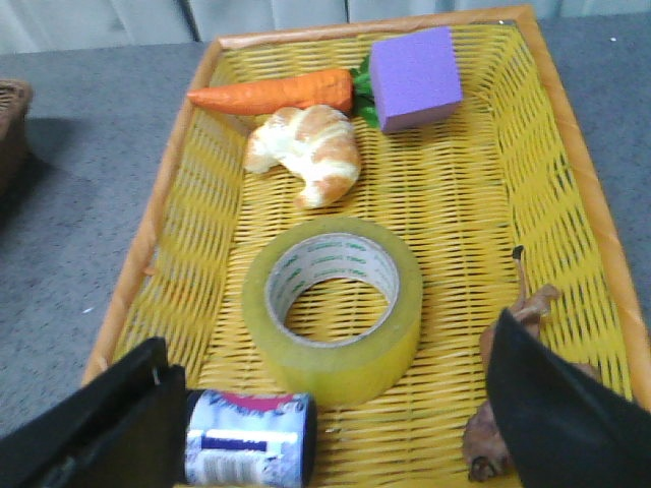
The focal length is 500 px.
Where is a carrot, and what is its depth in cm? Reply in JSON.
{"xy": [327, 86], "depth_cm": 42.5}
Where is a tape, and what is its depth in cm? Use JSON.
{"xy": [349, 371], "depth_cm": 27.0}
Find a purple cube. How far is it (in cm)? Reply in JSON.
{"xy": [414, 71], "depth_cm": 38.6}
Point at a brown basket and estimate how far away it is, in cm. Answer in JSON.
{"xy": [16, 92], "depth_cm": 46.9}
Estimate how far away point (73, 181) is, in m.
0.48
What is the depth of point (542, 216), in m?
0.34
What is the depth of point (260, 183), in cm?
43.0
